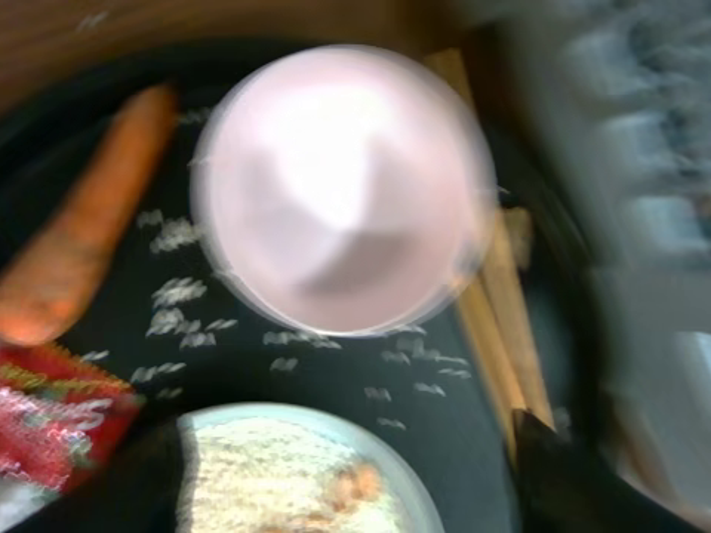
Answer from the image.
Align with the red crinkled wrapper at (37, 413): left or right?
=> left
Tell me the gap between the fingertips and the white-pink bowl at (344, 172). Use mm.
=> 175 millimetres
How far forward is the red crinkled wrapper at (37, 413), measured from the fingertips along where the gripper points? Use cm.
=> 7.9 centimetres
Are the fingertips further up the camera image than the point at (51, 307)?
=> no
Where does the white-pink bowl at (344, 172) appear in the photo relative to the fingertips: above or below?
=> above
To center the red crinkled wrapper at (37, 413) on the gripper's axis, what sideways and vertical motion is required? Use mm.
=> left by 130 millimetres, then down by 69 millimetres
